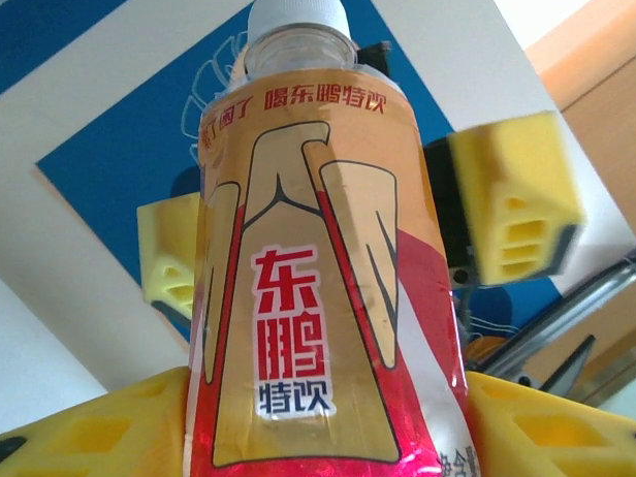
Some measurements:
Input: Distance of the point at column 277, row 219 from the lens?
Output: Around 0.081m.
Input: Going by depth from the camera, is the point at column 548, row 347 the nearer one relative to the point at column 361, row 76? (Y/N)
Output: N.
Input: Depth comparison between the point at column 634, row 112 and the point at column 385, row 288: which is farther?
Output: The point at column 634, row 112.
